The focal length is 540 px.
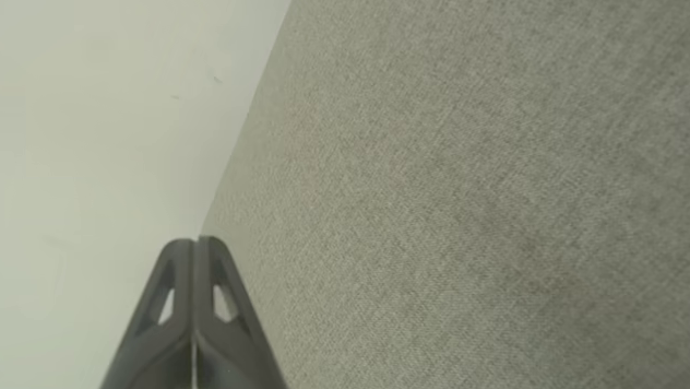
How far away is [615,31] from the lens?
0.599 feet

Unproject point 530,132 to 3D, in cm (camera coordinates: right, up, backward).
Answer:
(5.9, 2.0, -19.7)

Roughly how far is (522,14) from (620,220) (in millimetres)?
87

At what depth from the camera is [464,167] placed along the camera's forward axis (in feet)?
0.708

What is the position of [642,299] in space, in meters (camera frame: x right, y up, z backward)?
(0.073, -0.027, -0.152)

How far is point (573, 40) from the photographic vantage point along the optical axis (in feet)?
0.635

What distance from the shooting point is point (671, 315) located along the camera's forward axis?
0.479 ft

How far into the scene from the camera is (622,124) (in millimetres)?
171

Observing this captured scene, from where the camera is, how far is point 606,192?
0.169 meters

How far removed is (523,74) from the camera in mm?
206

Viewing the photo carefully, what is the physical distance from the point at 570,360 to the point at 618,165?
55 millimetres

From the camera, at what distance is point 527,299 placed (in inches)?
7.01

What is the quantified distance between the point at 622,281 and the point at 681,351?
0.022m

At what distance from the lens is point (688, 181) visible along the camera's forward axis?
15.2 cm

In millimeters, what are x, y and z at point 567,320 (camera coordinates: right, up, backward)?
(61, -36, -166)
